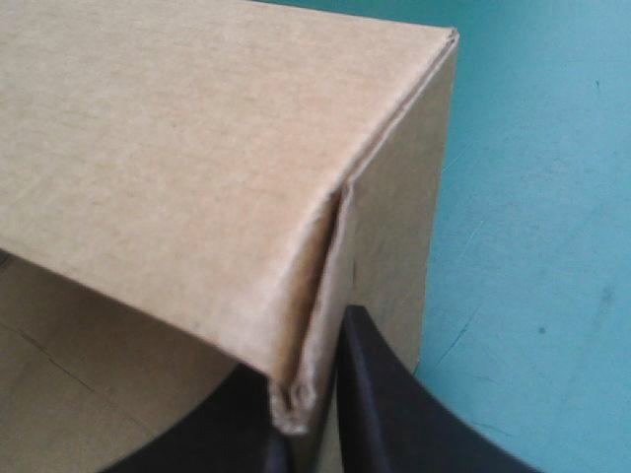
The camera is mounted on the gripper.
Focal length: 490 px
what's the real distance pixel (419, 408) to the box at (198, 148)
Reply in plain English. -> It comes to 6.3 cm.
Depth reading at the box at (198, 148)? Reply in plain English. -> 9.9 cm, roughly.
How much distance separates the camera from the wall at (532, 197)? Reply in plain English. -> It's about 26.4 cm away.
